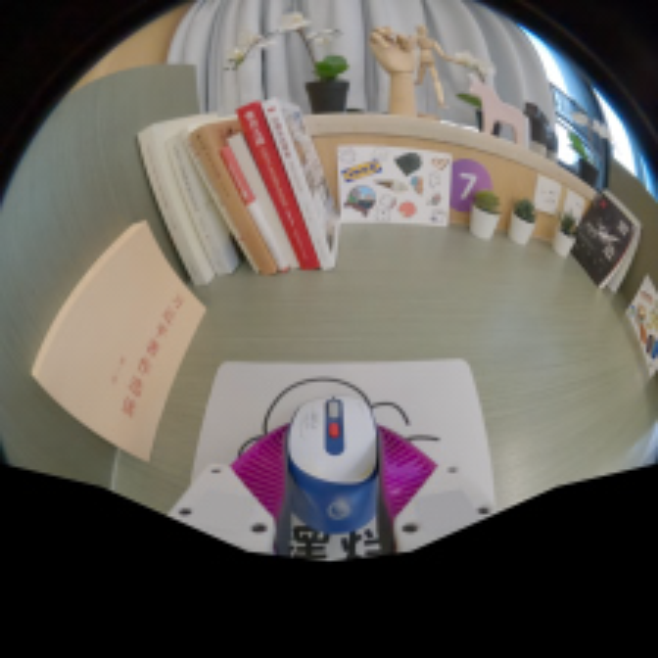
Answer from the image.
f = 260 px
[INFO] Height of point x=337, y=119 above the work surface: 20 cm
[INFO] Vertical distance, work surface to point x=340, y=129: 18 cm
